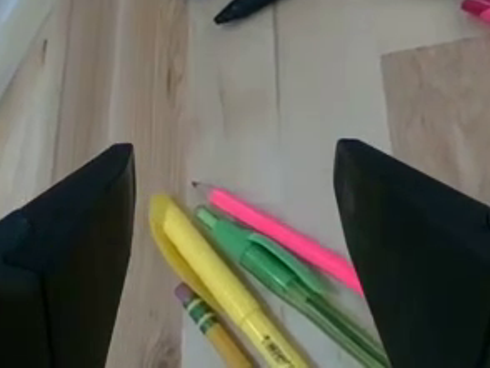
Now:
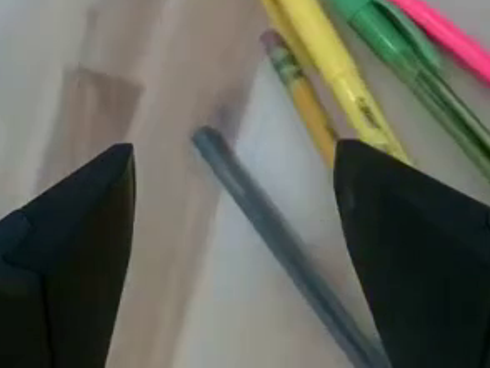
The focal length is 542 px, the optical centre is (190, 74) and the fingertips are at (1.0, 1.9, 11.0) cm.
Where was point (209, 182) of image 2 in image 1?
out of view
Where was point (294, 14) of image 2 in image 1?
[195, 264]
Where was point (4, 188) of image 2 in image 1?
out of view
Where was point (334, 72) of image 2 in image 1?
[240, 314]
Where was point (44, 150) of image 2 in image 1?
out of view
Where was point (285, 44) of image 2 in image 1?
[196, 294]
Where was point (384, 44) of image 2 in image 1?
[272, 279]
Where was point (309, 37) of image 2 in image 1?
[212, 284]
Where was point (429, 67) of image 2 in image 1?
[312, 293]
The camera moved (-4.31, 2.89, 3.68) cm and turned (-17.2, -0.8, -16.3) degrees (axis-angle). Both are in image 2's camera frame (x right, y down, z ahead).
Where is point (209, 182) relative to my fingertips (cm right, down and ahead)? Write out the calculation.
Match in image 1: out of view, so can't triangulate
Depth by eye ~ 19.2 cm
Right of the camera = (x - centre x) * depth / focal length = (209 - 190) * 19.2 / 542 = 0.7 cm
Down from the camera = (y - centre y) * depth / focal length = (182 - 74) * 19.2 / 542 = 3.8 cm
Offset = (right, down, depth) - fingertips = (0.7, 3.8, 19.2) - (1.0, 1.9, 11.0) = (-0.3, 1.9, 8.2) cm
Would closing now pinch that exact spot? no
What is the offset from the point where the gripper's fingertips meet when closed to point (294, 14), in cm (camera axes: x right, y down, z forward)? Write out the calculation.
Match in image 1: (195, 264)
Lens distortion: small
Corrected for the turn = (195, 264) rotated by (17.2, 0.8, 16.3) degrees = (174, 91)
Parallax in x = 174 - 294 = -120 px
Pixels from centre = 174 - 190 = -16 px
Depth = (focal length * move right - pixels from centre * move ahead) / parallax = (542 * (-4.31) - (-16) * 3.68) / (-120) = (-2336.02 - (-58.88)) / (-120) = -2277.14 / (-120) = 19.0 cm
Right of the camera = (x - centre x) * depth / focal length = (294 - 190) * 19.0 / 542 = 3.6 cm
Down from the camera = (y - centre y) * depth / focal length = (14 - 74) * 19.0 / 542 = -2.1 cm
Offset = (right, down, depth) - fingertips = (3.6, -2.1, 19.0) - (1.0, 1.9, 11.0) = (2.6, -4.0, 8.0) cm
Would closing now pinch that exact spot? no
